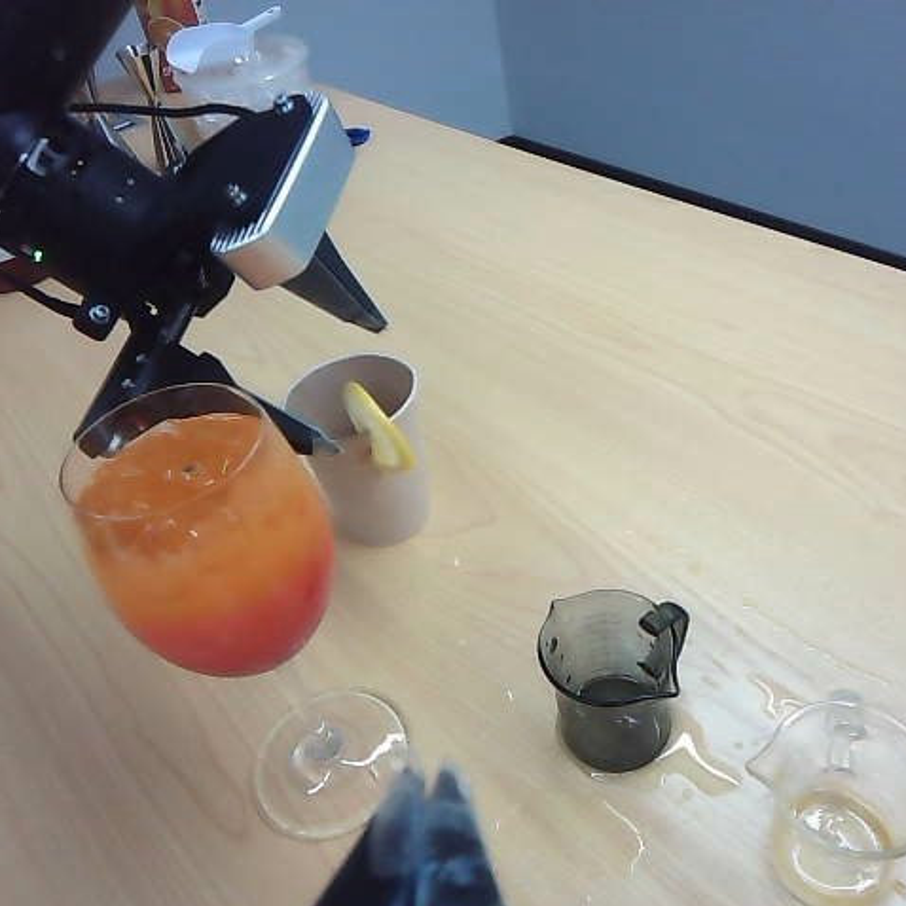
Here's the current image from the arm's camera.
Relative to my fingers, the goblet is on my left.
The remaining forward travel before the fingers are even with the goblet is 15 cm.
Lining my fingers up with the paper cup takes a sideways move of 8 cm left.
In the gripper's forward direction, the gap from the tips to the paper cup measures 33 cm.
